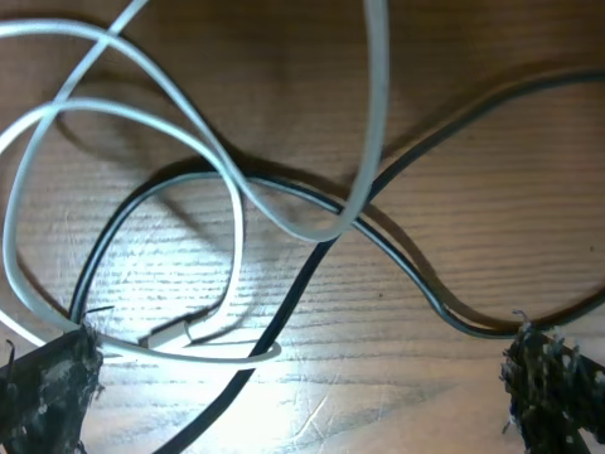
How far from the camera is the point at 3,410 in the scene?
0.212 ft

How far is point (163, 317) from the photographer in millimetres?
170

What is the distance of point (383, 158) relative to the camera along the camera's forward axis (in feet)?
0.54

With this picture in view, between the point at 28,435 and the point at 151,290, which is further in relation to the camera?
the point at 151,290

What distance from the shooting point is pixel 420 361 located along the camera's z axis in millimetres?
196

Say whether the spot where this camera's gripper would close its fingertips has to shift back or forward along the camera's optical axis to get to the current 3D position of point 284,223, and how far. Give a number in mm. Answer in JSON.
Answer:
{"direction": "forward", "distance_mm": 71}

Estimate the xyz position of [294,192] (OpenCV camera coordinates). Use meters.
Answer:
(-0.003, -0.014, 0.161)

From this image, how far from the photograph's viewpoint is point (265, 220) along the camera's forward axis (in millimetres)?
164

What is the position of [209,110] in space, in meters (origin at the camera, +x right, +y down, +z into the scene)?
(-0.034, -0.043, 0.149)

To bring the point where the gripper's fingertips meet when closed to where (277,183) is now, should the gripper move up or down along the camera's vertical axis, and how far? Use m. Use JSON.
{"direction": "up", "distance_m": 0.051}

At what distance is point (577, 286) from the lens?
198 mm

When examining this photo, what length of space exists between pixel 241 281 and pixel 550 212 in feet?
0.46

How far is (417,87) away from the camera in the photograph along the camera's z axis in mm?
159

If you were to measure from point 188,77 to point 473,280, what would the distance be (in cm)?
14.8

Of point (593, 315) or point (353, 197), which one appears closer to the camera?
point (353, 197)

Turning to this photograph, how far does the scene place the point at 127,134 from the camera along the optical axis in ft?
0.48

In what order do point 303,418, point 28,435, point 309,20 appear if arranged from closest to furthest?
point 28,435
point 309,20
point 303,418

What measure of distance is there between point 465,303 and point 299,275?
0.263 ft

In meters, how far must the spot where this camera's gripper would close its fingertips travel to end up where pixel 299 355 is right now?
0.09

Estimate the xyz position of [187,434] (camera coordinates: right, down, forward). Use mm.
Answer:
(-54, 96, 188)

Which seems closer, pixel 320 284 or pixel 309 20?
pixel 309 20

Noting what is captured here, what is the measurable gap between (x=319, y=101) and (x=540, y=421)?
0.12 meters

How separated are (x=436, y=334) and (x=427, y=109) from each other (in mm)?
103

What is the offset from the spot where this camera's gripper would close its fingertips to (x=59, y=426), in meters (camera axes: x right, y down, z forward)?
(-0.048, 0.007, -0.012)

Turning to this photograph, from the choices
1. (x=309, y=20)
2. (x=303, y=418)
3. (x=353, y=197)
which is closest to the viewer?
(x=309, y=20)

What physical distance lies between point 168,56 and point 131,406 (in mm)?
148

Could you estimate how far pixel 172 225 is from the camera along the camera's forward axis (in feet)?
0.52
